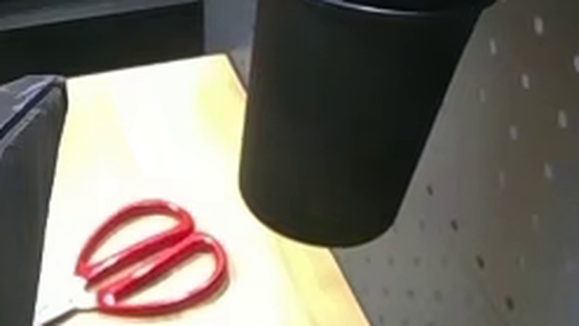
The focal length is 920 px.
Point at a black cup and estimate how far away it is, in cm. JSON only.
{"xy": [338, 90], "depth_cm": 28.2}
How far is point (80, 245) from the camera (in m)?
0.586
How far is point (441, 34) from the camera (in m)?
0.271
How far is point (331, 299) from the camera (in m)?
0.559
